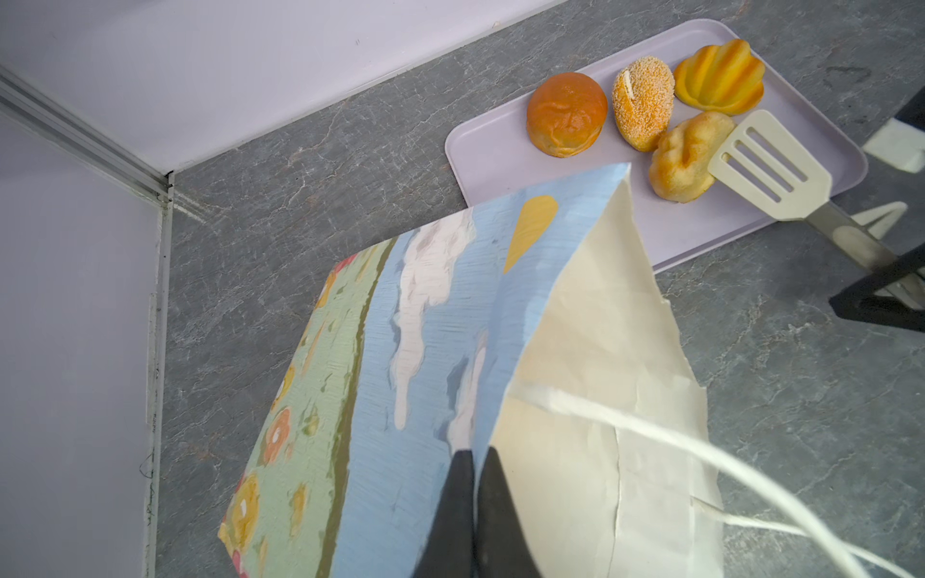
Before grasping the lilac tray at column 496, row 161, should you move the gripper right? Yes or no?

Yes

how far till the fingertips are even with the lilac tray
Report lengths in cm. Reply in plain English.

The lilac tray is 37.2 cm ahead.

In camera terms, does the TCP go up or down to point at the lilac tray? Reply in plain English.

Go up.

